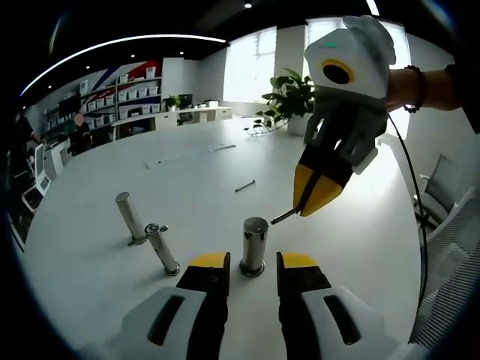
The upright pins @ [254, 243] lies at roughly twelve centimetres from the camera.
Edge to edge, the upright pins @ [254, 243] spans two centimetres.
